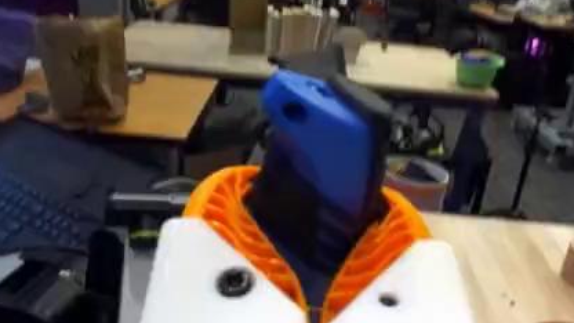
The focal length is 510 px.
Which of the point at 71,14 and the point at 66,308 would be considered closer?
the point at 66,308

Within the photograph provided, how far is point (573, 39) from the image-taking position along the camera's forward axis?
4.25m

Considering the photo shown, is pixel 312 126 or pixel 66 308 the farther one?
pixel 66 308

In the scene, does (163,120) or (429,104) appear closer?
(163,120)

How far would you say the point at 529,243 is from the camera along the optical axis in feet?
2.87

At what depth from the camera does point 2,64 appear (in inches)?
65.81

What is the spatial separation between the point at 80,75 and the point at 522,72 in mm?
4091

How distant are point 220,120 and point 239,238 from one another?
2796 mm

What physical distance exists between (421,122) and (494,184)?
624mm

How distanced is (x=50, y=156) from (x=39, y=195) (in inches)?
4.54

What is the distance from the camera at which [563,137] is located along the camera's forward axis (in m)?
3.54

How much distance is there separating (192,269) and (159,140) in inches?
51.39

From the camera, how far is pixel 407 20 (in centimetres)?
580.2

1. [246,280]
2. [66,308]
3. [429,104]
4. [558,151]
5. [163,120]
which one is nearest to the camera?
[246,280]

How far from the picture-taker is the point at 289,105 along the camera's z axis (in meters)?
0.16

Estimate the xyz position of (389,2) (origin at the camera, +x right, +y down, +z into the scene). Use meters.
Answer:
(1.204, -1.868, 5.812)

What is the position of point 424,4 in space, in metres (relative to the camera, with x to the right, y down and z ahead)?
(1.571, -1.795, 5.668)

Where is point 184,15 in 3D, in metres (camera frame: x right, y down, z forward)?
(-0.982, -1.399, 4.842)

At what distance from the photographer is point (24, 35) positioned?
1.68 meters

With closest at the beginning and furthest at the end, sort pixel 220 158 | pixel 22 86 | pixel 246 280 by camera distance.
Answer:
pixel 246 280
pixel 220 158
pixel 22 86

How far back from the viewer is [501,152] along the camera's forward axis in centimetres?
359.0

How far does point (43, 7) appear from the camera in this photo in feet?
5.66
